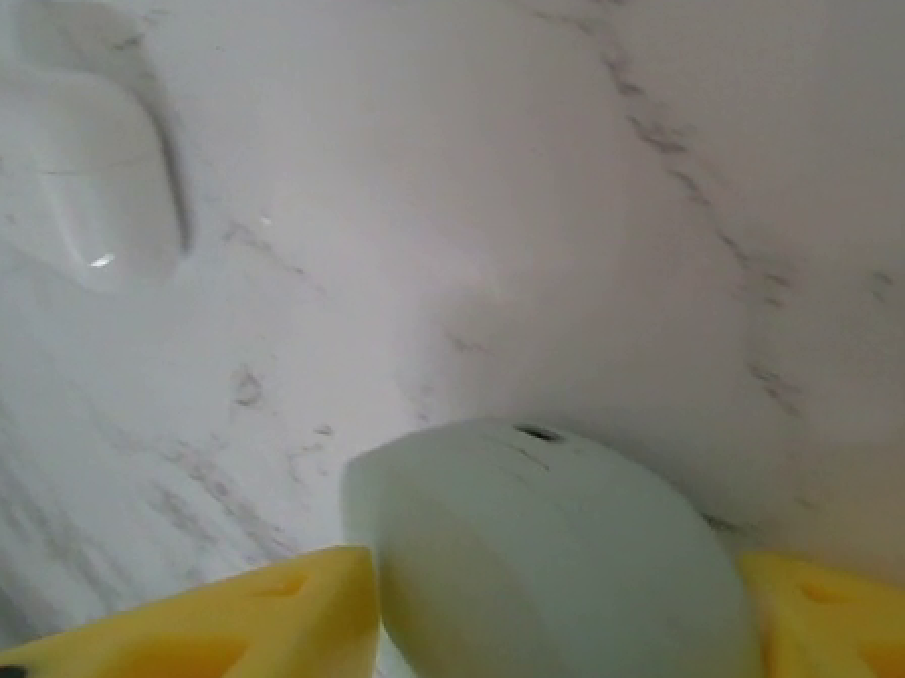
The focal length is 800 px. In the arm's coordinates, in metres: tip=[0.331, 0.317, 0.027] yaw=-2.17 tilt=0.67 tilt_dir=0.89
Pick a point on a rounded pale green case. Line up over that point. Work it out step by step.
Rounded pale green case: at (540, 519)
Spot straight below the gripper: (552, 585)
Offset right in the picture ≈ 0.003 m
Offset up in the picture ≈ 0.014 m
Picture right, in the arm's axes = (cos(yaw), sin(yaw)) = (cos(-2.17), sin(-2.17)) = (-0.564, -0.826)
Picture up, in the arm's axes = (-sin(yaw), cos(yaw)) = (0.826, -0.564)
Move = offset right · picture right + offset up · picture up = 0.003 · (-0.564, -0.826) + 0.014 · (0.826, -0.564) = (0.010, -0.010) m
Goal = tip + move = (0.331, 0.317) + (0.010, -0.010) = (0.341, 0.307) m
Length of the move = √(0.010² + (-0.010)²) = 0.014 m
Lined up before the move (within 0.02 m)? 0.014 < 0.02, so yes
